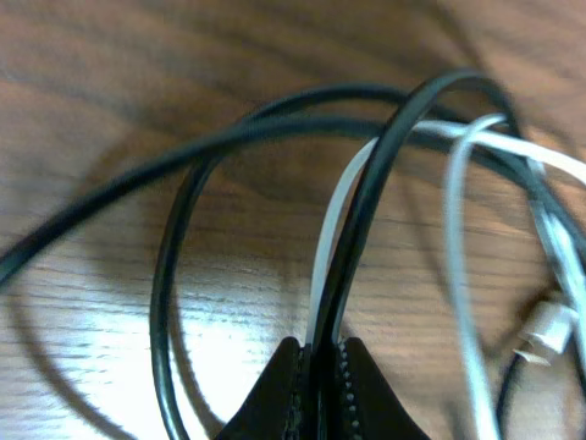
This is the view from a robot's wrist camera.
Input: Could you estimate how far the spot at x=495, y=131 is from the camera? Tell me briefly.
Output: It's 11.8 cm away.
Input: Check whether the spot at x=571, y=187 lies at a greater depth than the spot at x=164, y=60.
Output: Yes.
Input: Please report the distance between the lens and the spot at x=529, y=416. Tell me briefly.
Output: 15.4 cm from the camera.
Input: Give the depth of the spot at x=55, y=147 relative to the camera. Tell me briefly.
Output: Depth: 10.1 cm.
Input: Compute the depth of the spot at x=68, y=237 in camera coordinates. Tell me briefly.
Output: Close to 10.6 cm.
Input: In this picture, how far from the camera is the spot at x=270, y=309? Tell me briefly.
Output: The spot at x=270, y=309 sits about 12.2 cm away.
Input: Measure the straight-line distance from the spot at x=270, y=309 to the spot at x=55, y=147. Tell me briefly.
Output: About 7.1 cm.
Input: Give me the direct distance from the spot at x=68, y=237 to the spot at x=571, y=187. Tell me briefly.
Output: That's roughly 16.2 cm.
